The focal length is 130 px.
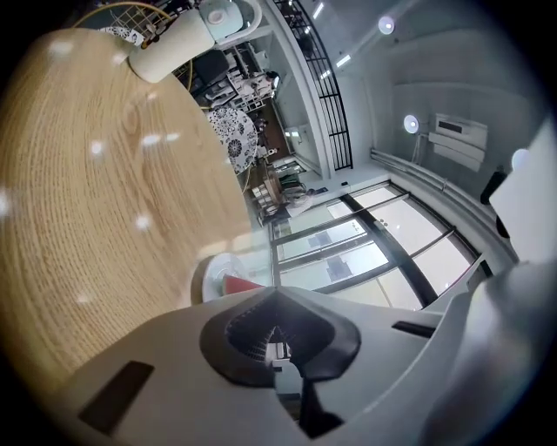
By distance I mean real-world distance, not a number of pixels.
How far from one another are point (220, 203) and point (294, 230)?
10.746ft

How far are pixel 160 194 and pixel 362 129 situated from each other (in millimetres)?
5269

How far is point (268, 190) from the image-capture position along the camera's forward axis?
2896 mm

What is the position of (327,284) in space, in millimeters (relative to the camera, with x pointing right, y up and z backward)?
(949, -1184, -2303)

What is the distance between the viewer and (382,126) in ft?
9.930

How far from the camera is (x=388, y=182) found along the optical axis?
326.6 centimetres

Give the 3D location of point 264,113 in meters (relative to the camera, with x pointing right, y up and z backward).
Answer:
(-0.603, 4.664, -4.626)

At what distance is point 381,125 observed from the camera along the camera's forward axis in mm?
3017

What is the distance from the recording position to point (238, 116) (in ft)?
1.737

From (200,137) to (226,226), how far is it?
22.3 cm

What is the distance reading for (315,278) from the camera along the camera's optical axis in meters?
2.470

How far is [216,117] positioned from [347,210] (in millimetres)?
3479

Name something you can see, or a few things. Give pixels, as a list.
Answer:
- slice (238, 285)

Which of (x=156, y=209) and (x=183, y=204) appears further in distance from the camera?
(x=183, y=204)

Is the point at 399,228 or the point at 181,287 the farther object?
the point at 399,228

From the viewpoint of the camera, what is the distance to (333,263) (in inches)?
99.53

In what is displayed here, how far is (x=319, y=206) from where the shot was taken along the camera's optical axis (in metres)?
3.743

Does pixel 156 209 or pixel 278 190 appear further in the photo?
pixel 278 190
